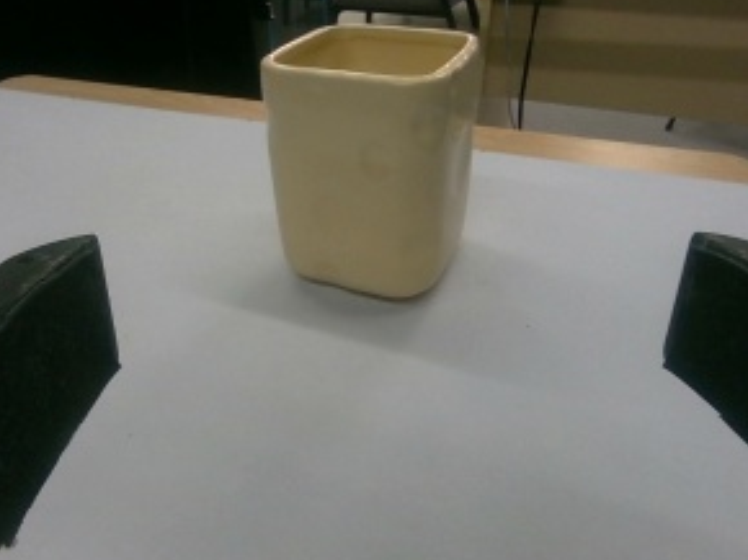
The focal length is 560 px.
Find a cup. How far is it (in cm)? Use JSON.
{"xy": [372, 153], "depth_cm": 22.9}
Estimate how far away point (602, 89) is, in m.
1.43
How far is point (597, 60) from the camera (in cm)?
140.3
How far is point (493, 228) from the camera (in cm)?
33.0
